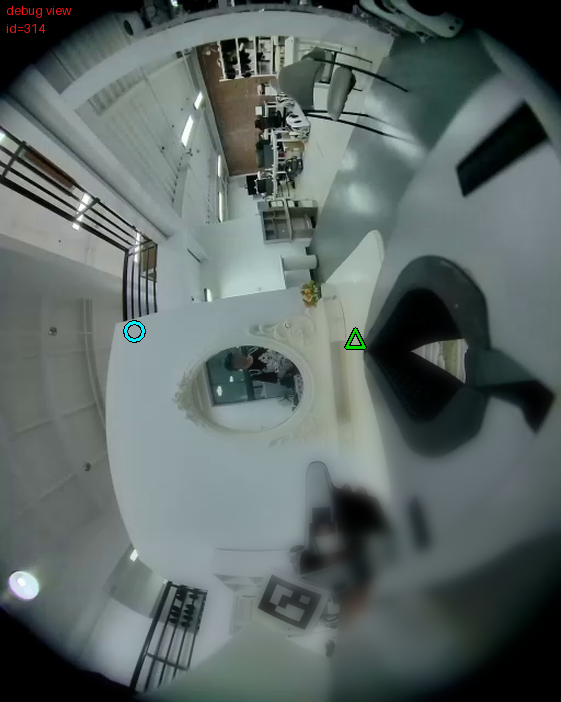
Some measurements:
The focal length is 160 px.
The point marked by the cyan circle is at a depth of 0.76m.
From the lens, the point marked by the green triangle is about 0.58m away.
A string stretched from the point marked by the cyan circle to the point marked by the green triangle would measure 1.13m.
